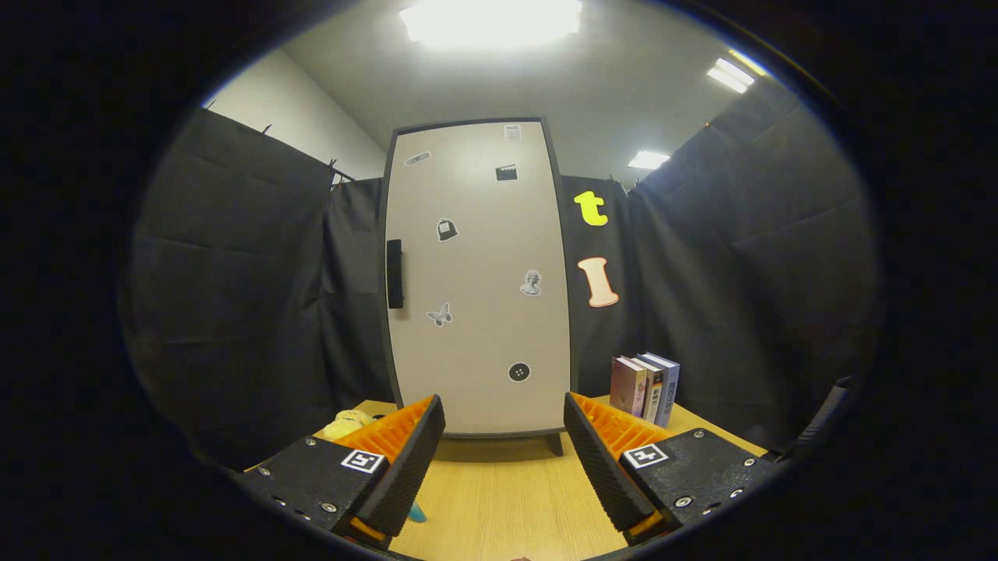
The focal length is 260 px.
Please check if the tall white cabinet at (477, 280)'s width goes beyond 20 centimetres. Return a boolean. true
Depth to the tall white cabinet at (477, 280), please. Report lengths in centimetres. It's roughly 43.1 centimetres from the lens.
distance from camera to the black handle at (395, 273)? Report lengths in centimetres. 41.7 centimetres from the camera.
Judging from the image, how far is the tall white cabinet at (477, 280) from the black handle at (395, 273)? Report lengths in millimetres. They're about 146 millimetres apart.
